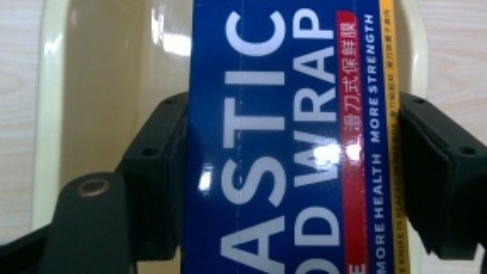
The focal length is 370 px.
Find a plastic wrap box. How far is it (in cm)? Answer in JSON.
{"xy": [290, 119], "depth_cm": 8.9}
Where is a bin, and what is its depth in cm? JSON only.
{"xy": [106, 43], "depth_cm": 20.4}
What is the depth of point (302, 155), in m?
0.087
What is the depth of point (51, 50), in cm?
14.7
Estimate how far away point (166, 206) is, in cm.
7.2
